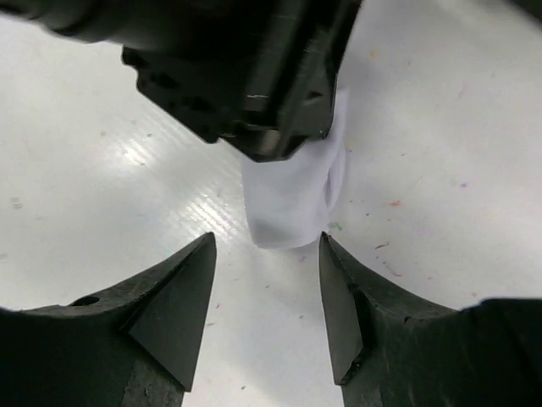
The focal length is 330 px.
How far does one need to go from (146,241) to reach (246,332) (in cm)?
9.2

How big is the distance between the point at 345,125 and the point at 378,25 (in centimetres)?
6.5

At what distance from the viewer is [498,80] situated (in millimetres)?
195

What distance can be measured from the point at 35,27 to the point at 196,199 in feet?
0.557

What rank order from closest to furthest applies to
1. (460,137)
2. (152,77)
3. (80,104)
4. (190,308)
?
(190,308), (152,77), (460,137), (80,104)

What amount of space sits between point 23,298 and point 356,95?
10.93 inches

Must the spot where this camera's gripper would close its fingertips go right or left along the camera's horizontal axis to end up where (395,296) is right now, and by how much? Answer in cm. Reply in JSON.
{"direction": "right", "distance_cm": 3.4}

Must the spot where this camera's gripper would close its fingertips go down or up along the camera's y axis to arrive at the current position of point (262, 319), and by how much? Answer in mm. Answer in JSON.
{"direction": "down", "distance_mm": 59}

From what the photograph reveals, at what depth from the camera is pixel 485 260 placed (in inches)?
7.87

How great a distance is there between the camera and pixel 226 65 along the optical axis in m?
0.102

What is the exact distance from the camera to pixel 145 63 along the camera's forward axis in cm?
12.9

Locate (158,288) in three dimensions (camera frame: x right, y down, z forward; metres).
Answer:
(-0.031, 0.023, 0.086)

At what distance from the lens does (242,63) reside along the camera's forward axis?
9.9 cm

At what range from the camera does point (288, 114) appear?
0.369 feet

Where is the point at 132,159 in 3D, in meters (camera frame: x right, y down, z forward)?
(-0.100, -0.029, 0.228)

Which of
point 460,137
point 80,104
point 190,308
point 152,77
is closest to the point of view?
point 190,308

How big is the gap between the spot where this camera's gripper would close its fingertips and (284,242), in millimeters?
56

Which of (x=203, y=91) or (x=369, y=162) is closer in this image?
(x=203, y=91)

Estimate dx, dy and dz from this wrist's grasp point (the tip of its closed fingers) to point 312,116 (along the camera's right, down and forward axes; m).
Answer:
(0.021, -0.057, 0.001)

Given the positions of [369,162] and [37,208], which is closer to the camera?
[369,162]

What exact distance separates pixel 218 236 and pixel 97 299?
14.4 cm

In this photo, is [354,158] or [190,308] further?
[354,158]

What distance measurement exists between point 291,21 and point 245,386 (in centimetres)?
21.9

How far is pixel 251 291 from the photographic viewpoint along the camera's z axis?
0.723 ft

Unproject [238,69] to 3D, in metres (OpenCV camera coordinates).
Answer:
(-0.012, -0.040, 0.100)

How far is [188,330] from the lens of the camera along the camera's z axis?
10.7 centimetres

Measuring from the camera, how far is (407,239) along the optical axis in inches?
8.10
